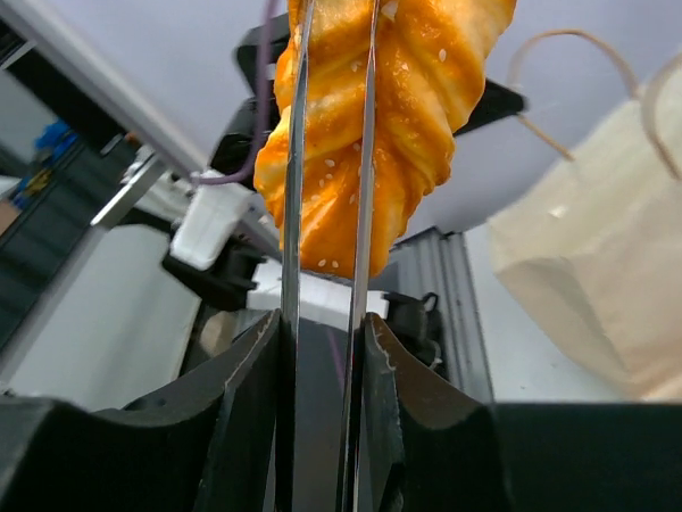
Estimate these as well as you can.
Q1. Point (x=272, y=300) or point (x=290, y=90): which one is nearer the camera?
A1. point (x=290, y=90)

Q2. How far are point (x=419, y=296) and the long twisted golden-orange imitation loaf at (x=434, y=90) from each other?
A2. approx. 724 mm

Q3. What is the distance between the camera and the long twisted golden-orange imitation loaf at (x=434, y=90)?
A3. approx. 142 mm

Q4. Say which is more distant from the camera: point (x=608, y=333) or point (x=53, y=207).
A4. point (x=53, y=207)

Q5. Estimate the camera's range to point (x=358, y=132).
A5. approx. 138 mm

